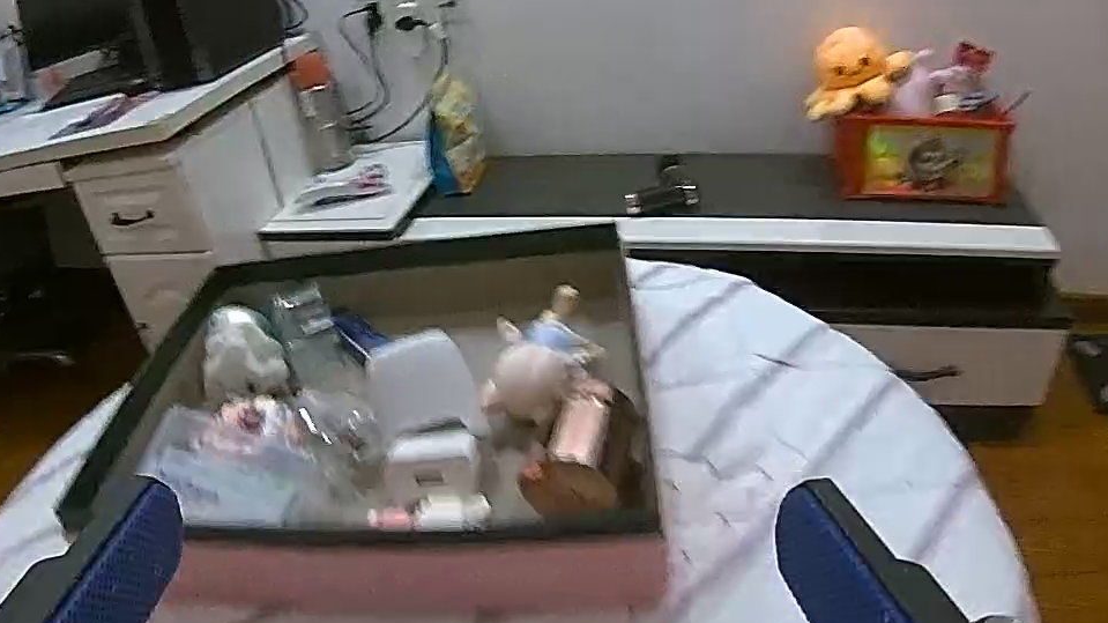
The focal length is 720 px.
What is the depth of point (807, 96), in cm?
126.3
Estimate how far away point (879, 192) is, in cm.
110.8
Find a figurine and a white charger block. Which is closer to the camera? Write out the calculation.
Figurine: at (246, 360), depth ≈ 40.8 cm
White charger block: at (426, 464), depth ≈ 31.2 cm
Compare the depths: 31.2 < 40.8
Answer: white charger block
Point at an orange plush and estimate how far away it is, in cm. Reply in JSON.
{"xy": [856, 73], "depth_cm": 105.5}
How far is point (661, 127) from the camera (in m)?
1.399
